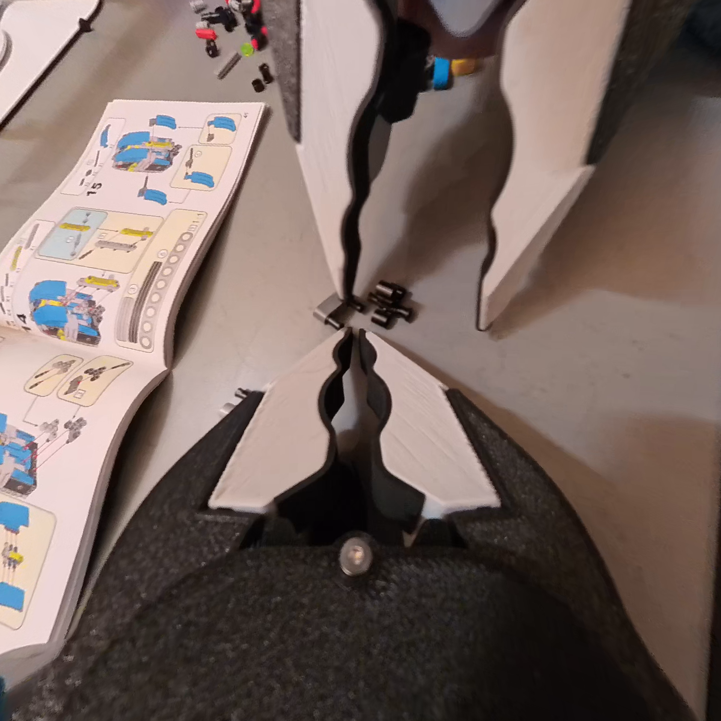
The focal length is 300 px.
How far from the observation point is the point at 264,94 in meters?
0.209

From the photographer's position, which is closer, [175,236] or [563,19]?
[563,19]

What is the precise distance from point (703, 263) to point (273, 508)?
0.208 meters

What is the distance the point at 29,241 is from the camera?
7.32 inches

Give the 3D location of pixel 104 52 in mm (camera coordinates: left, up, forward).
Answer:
(207, 249, 245)

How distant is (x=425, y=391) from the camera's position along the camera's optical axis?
0.311 feet

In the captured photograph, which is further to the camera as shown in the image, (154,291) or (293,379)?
(154,291)

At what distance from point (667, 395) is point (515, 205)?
0.111 metres

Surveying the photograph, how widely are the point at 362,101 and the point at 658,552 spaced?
0.633 ft

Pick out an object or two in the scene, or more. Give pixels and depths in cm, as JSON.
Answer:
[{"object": "open instruction booklet", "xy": [117, 253], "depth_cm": 17.5}]

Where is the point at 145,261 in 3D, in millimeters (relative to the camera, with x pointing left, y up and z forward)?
(122, 56, 171)

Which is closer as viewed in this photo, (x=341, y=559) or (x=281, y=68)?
(x=341, y=559)

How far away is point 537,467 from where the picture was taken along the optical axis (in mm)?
71

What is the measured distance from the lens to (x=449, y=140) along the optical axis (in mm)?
177

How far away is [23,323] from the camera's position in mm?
179

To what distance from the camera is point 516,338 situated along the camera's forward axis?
0.145 metres

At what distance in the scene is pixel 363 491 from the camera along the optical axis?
0.138m

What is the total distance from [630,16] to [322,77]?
0.075m
